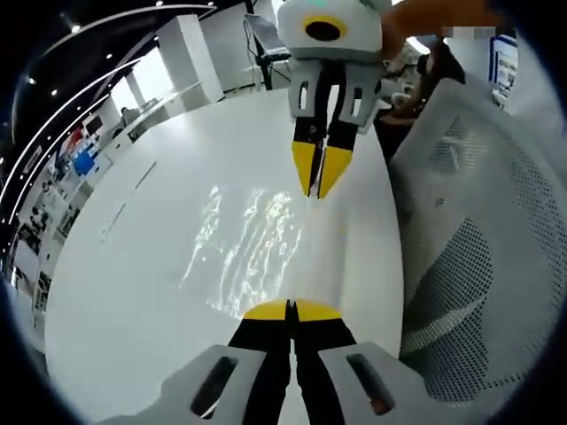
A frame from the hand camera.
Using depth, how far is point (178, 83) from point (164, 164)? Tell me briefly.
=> Estimated: 468.1 centimetres.
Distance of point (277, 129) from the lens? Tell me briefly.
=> I'd say 38.7 centimetres.
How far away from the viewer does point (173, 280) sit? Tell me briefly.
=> Roughly 20.1 centimetres from the viewpoint.
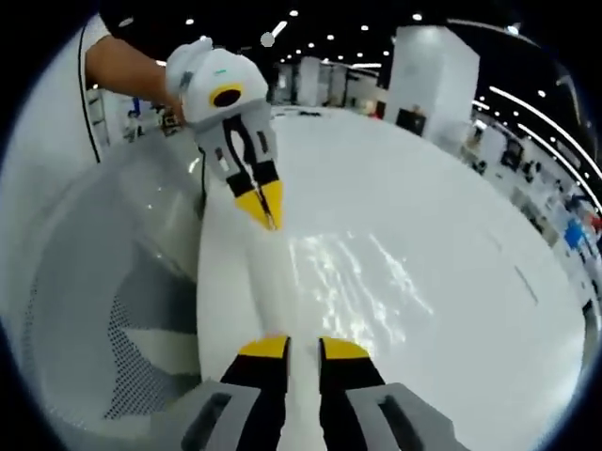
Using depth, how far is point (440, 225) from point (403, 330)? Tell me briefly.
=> Estimated: 24.9 centimetres.
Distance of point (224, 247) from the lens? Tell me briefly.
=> I'd say 24.8 centimetres.
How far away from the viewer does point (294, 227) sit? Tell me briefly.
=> Roughly 28.4 centimetres from the viewpoint.
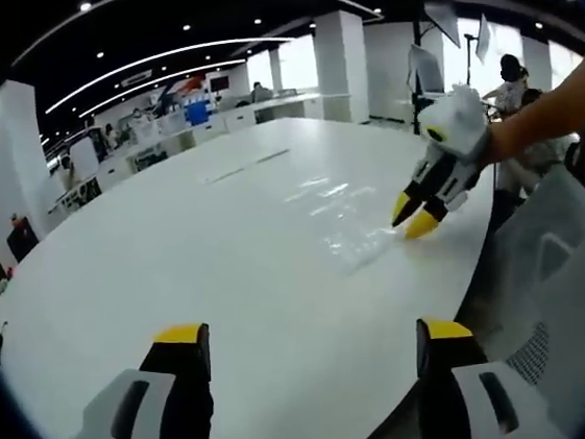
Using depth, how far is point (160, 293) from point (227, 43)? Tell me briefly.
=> Estimated: 651.0 centimetres.
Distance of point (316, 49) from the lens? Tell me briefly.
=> I'd say 391.6 centimetres.
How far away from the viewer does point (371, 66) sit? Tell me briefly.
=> Roughly 365.2 centimetres from the viewpoint.
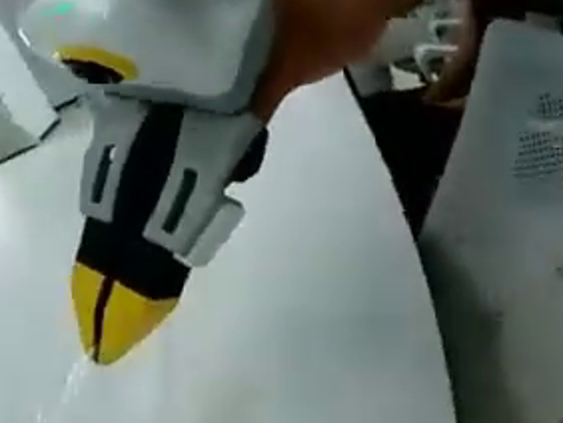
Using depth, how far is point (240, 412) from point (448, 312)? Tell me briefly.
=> Estimated: 15.4 centimetres.
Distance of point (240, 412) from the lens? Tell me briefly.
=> I'd say 22.4 centimetres.
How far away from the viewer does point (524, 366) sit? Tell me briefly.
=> Roughly 18.9 centimetres from the viewpoint.
